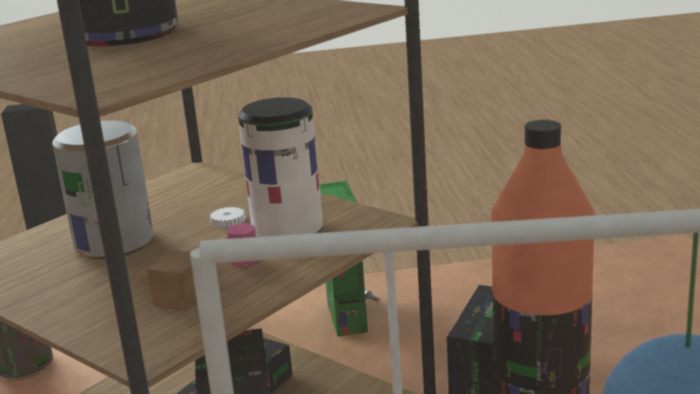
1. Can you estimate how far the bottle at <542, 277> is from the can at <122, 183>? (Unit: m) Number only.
0.374
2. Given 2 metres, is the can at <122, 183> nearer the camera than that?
Yes
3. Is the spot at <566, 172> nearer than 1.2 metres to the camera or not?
Yes
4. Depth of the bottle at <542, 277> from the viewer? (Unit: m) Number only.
0.799
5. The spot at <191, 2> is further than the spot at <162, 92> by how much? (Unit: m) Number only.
0.280
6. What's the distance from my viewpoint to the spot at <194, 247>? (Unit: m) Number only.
0.870
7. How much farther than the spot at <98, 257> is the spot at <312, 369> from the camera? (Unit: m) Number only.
0.177
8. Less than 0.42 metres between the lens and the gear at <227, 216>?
No
